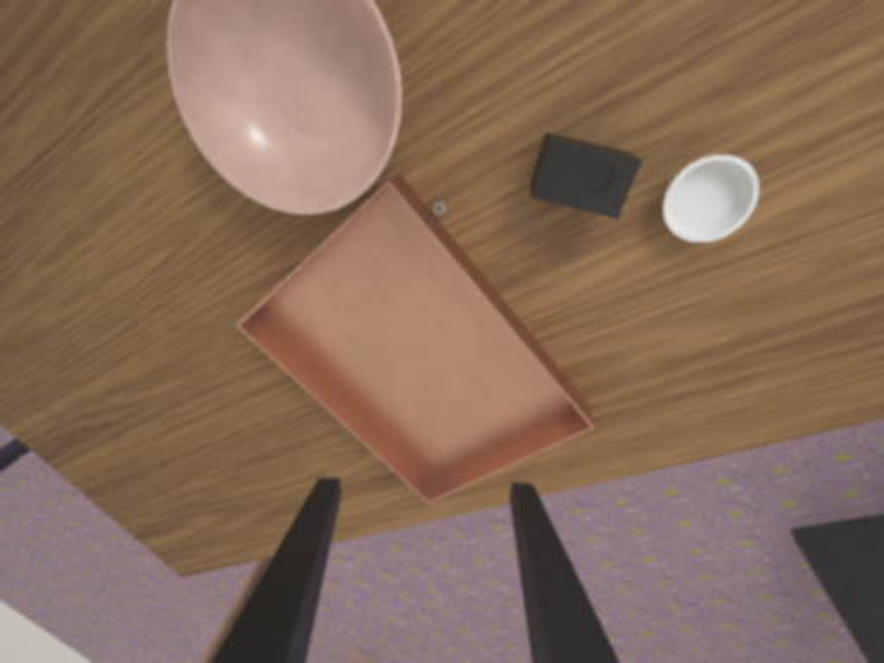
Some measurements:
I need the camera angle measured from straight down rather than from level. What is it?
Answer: 31°.
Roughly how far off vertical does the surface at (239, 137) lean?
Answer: 40°.
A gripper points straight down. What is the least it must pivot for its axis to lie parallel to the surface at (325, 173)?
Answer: 49°.
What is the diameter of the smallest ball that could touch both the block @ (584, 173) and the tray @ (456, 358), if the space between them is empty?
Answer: 3 in.
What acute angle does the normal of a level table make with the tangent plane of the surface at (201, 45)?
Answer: 29°.
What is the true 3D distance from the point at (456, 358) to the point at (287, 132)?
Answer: 10 in.
